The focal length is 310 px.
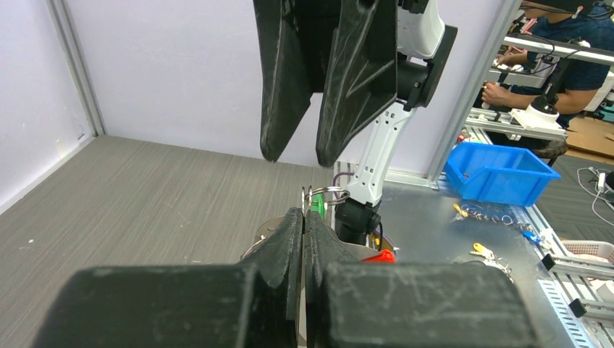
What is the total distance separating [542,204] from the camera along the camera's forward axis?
233.9 centimetres

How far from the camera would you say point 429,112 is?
32.45 inches

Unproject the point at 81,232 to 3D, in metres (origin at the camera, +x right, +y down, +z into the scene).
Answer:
(-0.471, 0.118, 0.648)

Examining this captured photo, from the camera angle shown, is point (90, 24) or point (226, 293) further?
point (90, 24)

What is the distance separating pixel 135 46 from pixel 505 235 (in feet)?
3.466

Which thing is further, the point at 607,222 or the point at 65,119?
the point at 607,222

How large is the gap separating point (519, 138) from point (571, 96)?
0.225 meters

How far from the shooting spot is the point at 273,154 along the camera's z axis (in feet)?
0.536

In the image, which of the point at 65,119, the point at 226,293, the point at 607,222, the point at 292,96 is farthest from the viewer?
the point at 607,222

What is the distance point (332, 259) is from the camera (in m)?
0.084

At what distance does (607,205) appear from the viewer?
2.436 meters

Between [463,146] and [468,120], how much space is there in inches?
16.37

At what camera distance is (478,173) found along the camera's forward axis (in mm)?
813

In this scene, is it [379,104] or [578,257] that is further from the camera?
[578,257]

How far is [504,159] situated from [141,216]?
1007mm

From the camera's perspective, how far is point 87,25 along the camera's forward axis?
2.526ft

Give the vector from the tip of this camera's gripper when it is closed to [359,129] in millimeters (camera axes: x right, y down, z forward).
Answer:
(33, -45, 30)

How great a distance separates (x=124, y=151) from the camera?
0.879m

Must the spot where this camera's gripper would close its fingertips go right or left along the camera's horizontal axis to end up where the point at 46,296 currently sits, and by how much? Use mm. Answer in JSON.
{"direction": "left", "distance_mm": 447}

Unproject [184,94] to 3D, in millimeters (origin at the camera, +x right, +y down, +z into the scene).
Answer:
(-335, -224, 858)

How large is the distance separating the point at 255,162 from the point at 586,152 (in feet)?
12.154

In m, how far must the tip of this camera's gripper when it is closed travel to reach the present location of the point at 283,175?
0.735

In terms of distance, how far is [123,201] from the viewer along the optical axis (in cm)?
73.0

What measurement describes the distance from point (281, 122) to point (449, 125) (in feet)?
2.577

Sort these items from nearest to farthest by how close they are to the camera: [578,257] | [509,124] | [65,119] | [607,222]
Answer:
[578,257] → [65,119] → [509,124] → [607,222]

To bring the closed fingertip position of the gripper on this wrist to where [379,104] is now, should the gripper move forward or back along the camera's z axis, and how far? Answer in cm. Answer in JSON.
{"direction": "forward", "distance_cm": 4.0}

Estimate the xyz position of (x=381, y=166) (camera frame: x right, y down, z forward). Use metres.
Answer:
(0.137, -0.018, 0.572)
